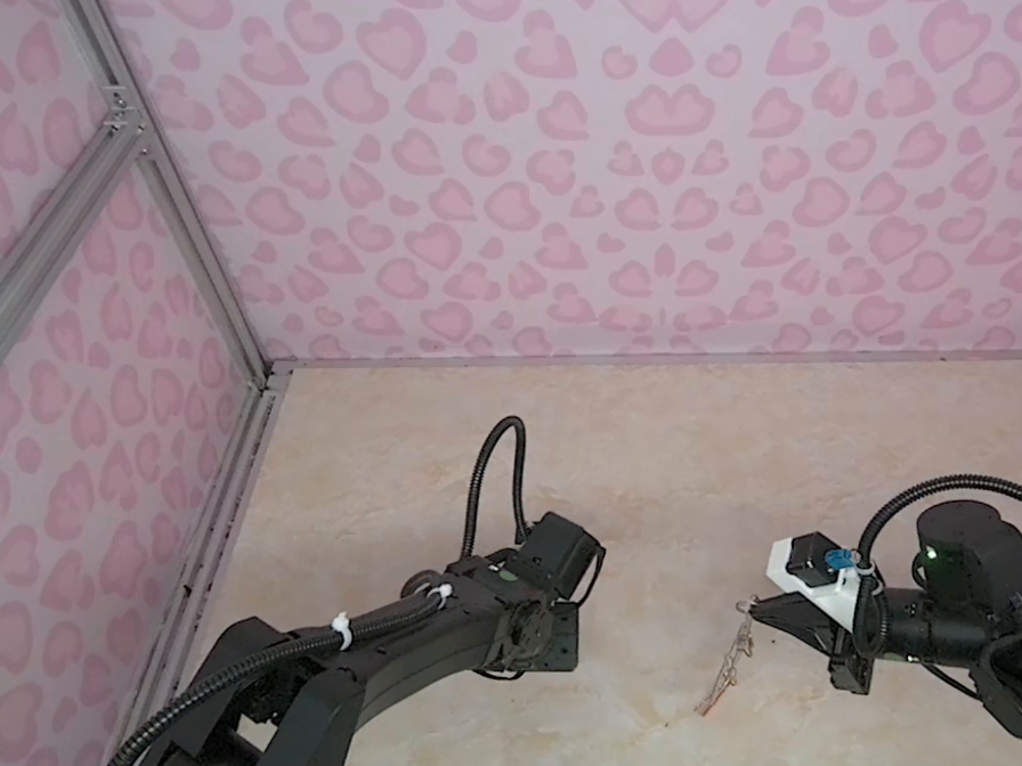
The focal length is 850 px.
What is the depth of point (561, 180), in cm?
104.3
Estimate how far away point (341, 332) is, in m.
1.218
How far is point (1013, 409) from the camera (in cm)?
118.0
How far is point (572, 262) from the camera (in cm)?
113.1
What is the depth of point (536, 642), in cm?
70.9
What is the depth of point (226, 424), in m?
1.204
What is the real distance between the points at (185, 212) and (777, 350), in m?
0.803
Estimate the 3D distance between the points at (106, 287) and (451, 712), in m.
0.597
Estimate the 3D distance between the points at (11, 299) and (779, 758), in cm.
83.3
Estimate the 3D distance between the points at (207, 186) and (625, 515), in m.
0.650
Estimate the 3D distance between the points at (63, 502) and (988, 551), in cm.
86.3
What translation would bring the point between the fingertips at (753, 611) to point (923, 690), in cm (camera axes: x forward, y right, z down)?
-5.3, 12.9, 5.2
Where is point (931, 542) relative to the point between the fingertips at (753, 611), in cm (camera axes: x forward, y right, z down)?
-14.0, 10.4, -7.8
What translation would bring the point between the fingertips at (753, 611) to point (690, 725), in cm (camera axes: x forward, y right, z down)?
15.1, -4.2, 15.1
